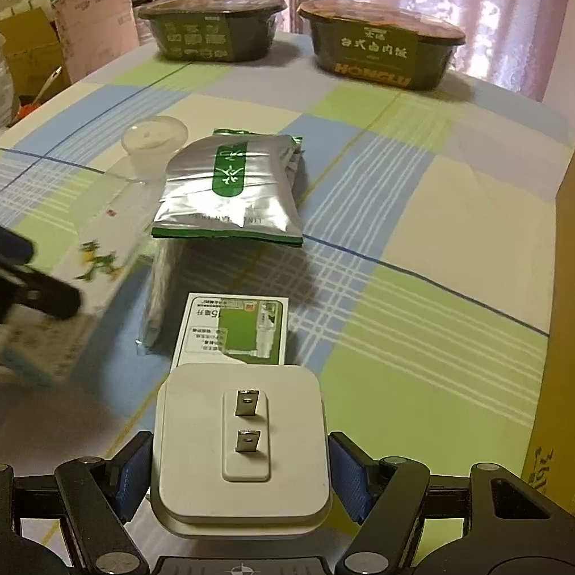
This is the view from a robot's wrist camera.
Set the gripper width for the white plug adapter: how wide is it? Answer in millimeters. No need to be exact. 51
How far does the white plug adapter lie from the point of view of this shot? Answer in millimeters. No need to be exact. 118
